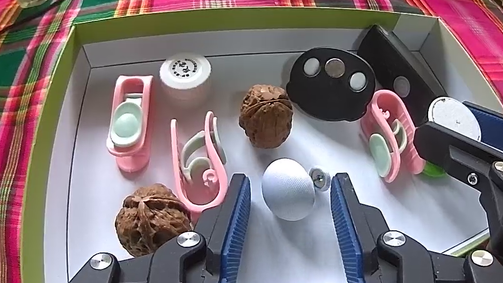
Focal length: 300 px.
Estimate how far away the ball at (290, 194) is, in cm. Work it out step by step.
Real size ≈ 2.6 cm
Edge pixels: (271, 162), (304, 217)
Size in the image = √((304 − 271)² + (217 − 162)²) = 64 px
Distance from the camera = focal length × real size / size in the image = 300 × 2.6 / 64 = 12.2 cm
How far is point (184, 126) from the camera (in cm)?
14.3
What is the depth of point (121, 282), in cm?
6.1
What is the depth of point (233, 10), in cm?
15.4
